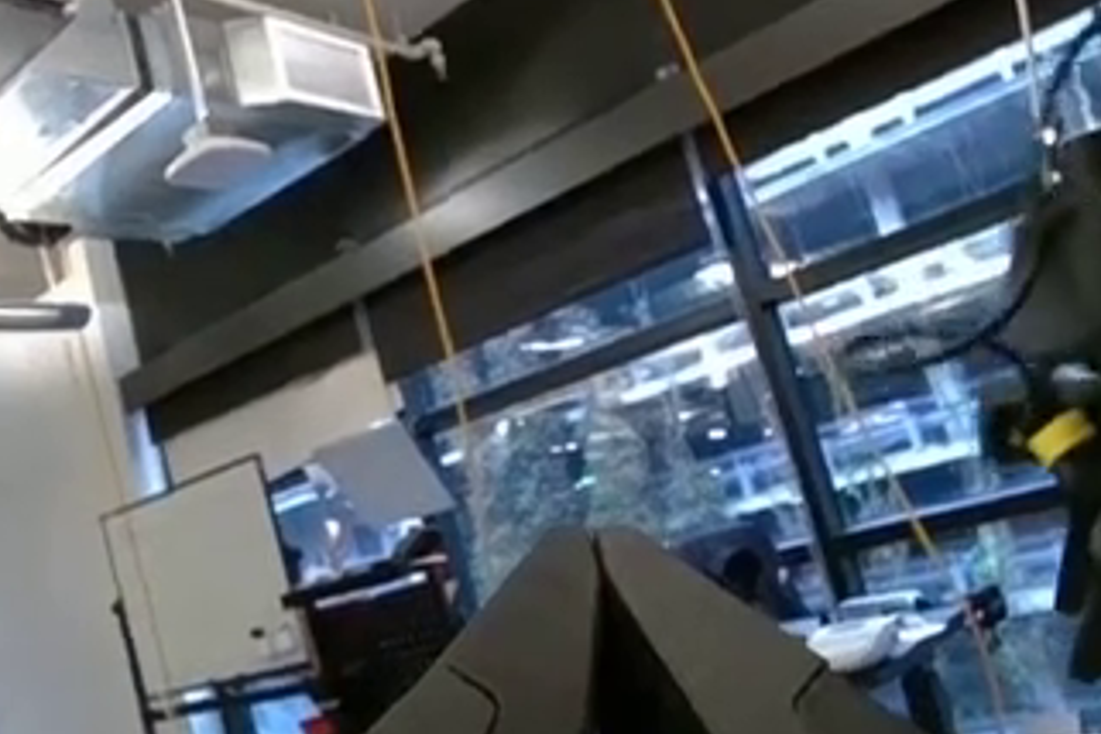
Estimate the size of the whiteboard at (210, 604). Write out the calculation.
True size ≈ 77.2 cm
Edge pixels: (180, 489), (229, 678)
Size in the image = √((229 - 180)² + (678 - 489)²) = 195 px
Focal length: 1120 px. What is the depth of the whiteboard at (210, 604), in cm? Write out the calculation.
Distance = focal length · true size / size in the image = 1120 · 77.2 / 195 = 443.4 cm
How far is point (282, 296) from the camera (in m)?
4.467
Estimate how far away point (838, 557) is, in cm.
342.5
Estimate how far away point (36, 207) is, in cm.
412.6
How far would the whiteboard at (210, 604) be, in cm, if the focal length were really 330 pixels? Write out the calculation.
Distance = focal length · true size / size in the image = 330 · 77.2 / 195 = 130.6 cm
